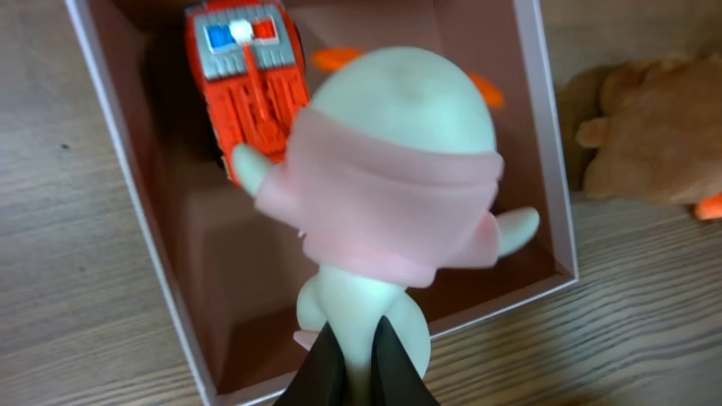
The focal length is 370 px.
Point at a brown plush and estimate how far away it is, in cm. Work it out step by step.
Position in the image: (656, 135)
Opposite edges: (649, 62), (649, 200)
Apparent size = 200 - 62 = 138 px
Real size ≈ 9.4 cm
Depth = focal length * real size / apparent size = 370 * 9.4 / 138 = 25.2 cm
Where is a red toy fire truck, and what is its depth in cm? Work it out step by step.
Position in the image: (241, 34)
Opposite edges: (206, 97), (303, 65)
Apparent size = sqrt((303 - 206)^2 + (97 - 65)^2) = 102 px
Real size ≈ 4.9 cm
Depth = focal length * real size / apparent size = 370 * 4.9 / 102 = 17.8 cm
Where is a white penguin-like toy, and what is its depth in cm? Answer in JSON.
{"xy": [381, 185], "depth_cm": 7.2}
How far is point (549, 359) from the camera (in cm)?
30.5
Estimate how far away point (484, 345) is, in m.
0.288
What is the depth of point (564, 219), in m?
0.185
